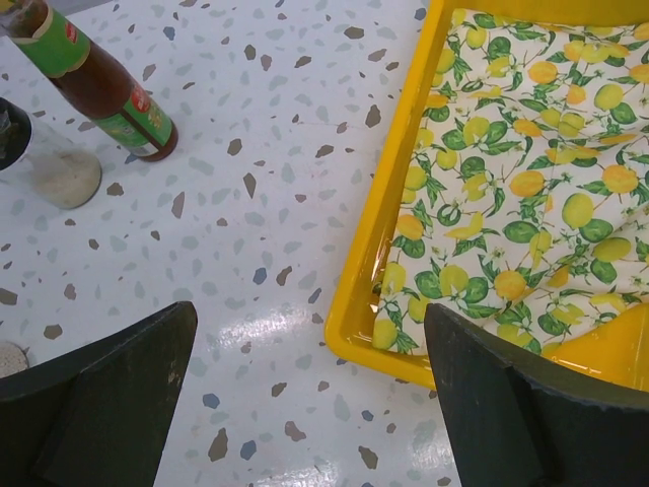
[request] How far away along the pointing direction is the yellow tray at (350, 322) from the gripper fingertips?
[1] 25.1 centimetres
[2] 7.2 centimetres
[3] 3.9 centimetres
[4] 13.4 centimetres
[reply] 2
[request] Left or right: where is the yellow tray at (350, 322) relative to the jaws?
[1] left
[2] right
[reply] 2
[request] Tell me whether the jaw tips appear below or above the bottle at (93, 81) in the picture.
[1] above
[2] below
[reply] 2
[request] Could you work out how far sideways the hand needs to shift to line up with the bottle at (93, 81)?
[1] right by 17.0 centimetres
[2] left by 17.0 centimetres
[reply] 2
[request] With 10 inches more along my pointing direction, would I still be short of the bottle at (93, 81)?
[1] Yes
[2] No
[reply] 2
